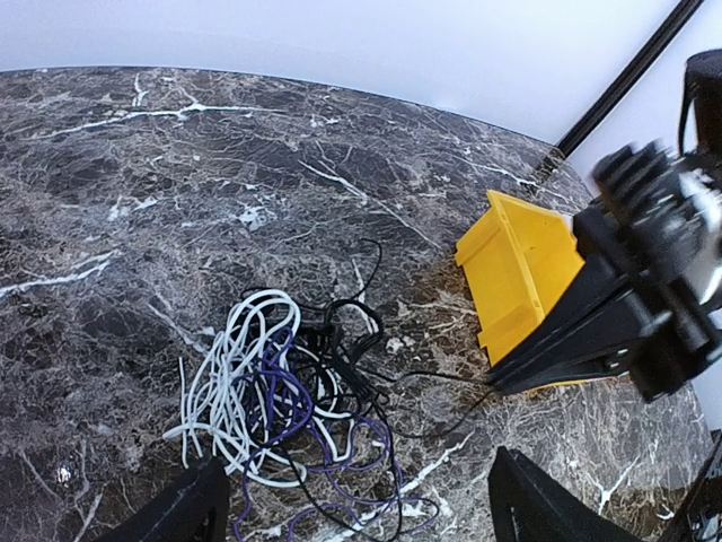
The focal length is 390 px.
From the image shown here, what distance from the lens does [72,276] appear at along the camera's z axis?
0.749 ft

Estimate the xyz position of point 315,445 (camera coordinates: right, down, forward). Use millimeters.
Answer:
(-24, 114, 238)

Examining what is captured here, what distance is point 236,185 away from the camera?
332 millimetres

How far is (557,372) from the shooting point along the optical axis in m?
0.170

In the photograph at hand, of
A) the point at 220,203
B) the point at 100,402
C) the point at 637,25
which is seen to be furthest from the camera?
the point at 637,25

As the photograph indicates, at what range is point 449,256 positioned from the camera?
390 millimetres

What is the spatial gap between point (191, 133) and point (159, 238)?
13.3cm

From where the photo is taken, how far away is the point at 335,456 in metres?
0.218

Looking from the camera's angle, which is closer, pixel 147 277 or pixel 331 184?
pixel 147 277

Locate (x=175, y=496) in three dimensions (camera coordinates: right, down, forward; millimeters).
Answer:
(-38, 49, 69)

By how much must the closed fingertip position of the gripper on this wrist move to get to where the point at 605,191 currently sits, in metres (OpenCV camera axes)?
(0.073, -0.078, 0.004)

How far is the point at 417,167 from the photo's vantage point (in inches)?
18.05

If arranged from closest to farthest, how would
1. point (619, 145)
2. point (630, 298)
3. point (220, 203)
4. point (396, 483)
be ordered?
point (630, 298), point (396, 483), point (220, 203), point (619, 145)

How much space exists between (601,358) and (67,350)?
316 mm

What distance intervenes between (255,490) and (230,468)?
0.069 feet

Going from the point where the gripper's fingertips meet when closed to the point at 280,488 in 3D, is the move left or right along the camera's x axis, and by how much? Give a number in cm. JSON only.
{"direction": "left", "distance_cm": 4.7}

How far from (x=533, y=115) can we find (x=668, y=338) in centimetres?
69.3

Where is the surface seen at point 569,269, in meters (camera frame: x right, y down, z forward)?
(0.231, -0.004, 0.368)

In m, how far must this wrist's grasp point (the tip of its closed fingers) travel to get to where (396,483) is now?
0.179

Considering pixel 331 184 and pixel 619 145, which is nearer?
pixel 331 184

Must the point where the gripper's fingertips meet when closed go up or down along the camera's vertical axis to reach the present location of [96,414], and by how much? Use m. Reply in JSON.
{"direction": "down", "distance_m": 0.033}

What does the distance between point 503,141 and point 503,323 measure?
0.440 m

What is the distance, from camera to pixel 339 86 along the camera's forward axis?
0.532 meters

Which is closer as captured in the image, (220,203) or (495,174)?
(220,203)

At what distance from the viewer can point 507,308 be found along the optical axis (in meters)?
0.317

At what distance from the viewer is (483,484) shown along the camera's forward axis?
0.264m

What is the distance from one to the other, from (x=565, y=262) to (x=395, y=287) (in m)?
0.196
